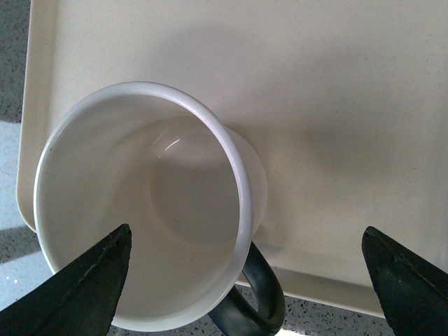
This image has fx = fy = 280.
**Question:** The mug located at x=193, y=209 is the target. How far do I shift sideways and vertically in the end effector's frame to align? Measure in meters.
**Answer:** left: 0.029, down: 0.048

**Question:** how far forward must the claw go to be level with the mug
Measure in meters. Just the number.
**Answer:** 0.075

